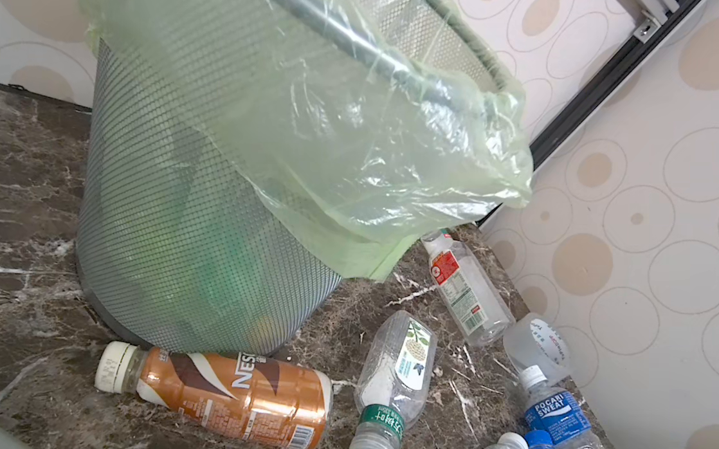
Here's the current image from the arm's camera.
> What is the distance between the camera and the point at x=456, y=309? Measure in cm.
58.3
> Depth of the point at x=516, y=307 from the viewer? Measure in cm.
73.0
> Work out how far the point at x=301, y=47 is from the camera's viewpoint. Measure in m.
0.171
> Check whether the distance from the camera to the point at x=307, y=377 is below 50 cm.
Yes.
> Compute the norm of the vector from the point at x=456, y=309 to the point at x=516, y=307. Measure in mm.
201
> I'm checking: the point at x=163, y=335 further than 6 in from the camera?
Yes.
